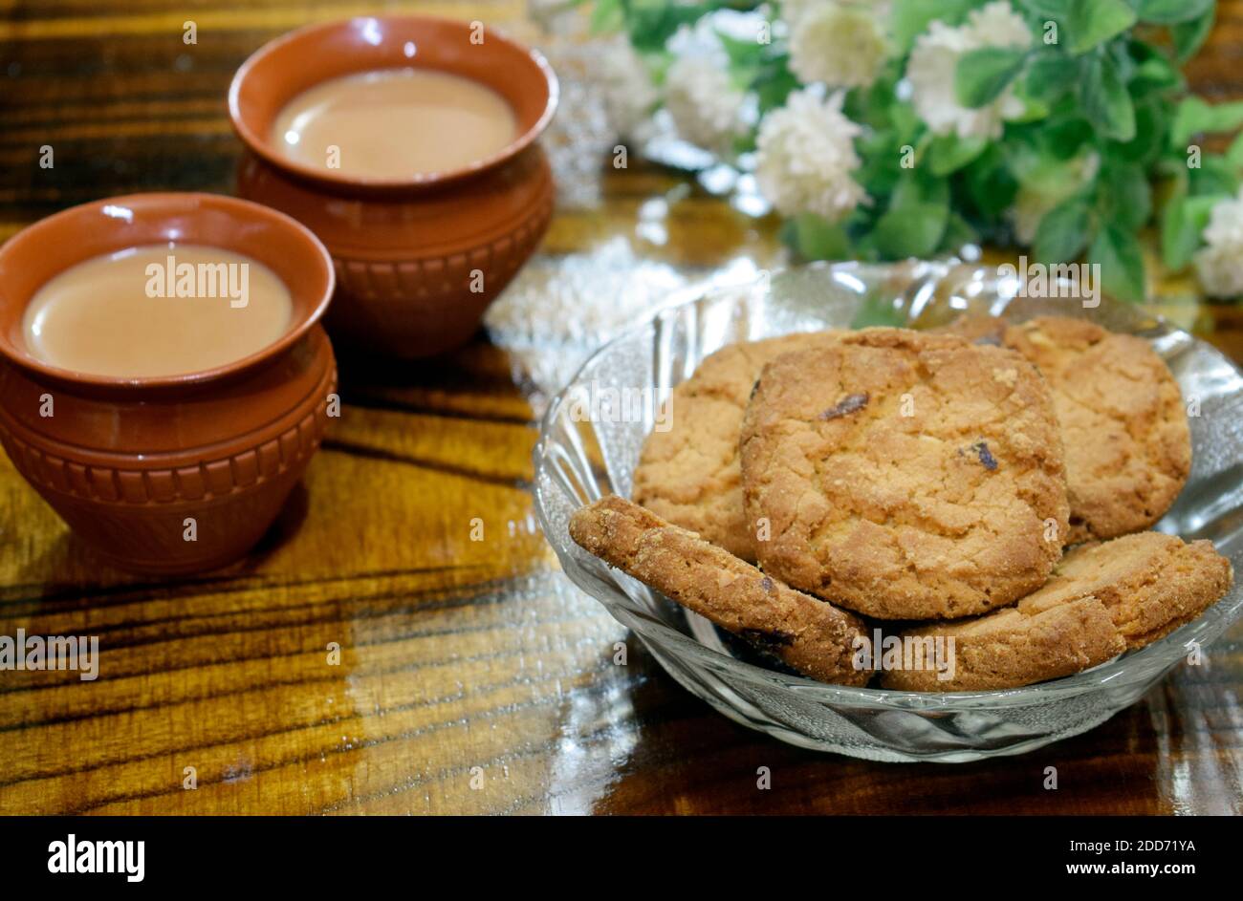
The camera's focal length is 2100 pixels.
Looking at the picture, what's the actual width of the terracotta cup seen at (415, 218) in millimetres? Use a full sentence. For the terracotta cup seen at (415, 218), the width is 80 mm.
Is the width of the white artificial flower seen at (809, 157) above 17 mm? Yes or no? yes
Measure longest side of the cup rim seen at (385, 182). Give it in millimetres. Use a full sentence. End to end, the cup rim seen at (385, 182) spans about 75 mm.
